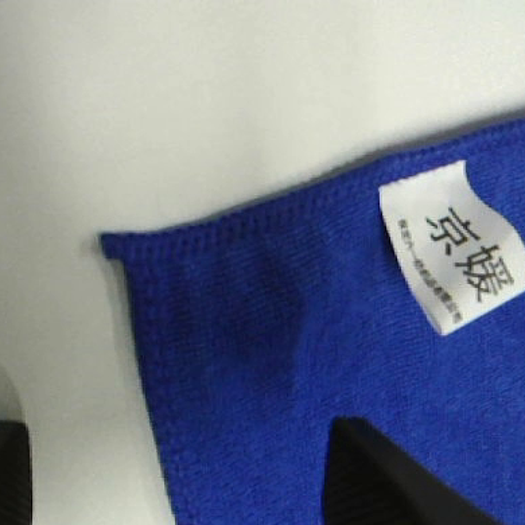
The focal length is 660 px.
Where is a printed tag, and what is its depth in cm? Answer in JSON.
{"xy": [465, 261], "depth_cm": 14.4}
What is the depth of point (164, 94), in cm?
12.1
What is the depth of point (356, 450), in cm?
10.4
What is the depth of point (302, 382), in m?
0.151
